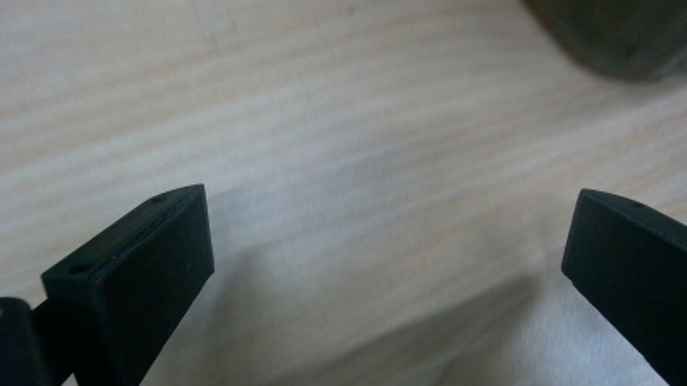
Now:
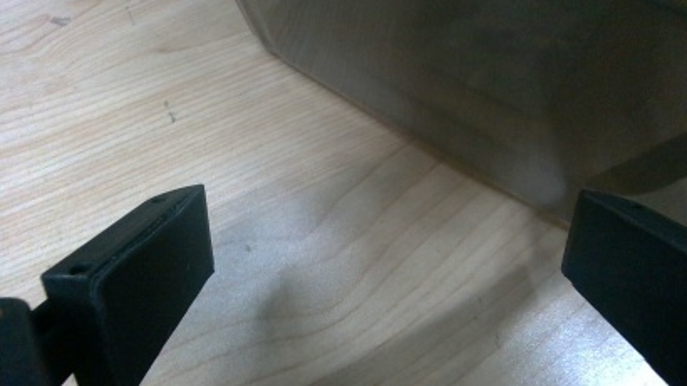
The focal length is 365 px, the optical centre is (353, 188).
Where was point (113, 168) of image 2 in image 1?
out of view
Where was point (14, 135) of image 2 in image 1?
out of view
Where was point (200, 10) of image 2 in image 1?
out of view
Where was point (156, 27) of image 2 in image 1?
out of view
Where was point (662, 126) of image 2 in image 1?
out of view
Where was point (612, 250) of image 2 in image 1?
on the gripper
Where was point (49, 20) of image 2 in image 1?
out of view
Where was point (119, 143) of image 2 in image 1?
out of view
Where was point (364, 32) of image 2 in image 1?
out of view
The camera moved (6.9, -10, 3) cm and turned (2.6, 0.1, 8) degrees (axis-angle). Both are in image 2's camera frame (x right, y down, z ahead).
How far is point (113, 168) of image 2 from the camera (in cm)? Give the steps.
Match in image 1: out of view, so can't triangulate
Depth by eye ≈ 13.8 cm
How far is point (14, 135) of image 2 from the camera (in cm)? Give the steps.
Match in image 1: out of view, so can't triangulate
Depth by eye ≈ 14.8 cm
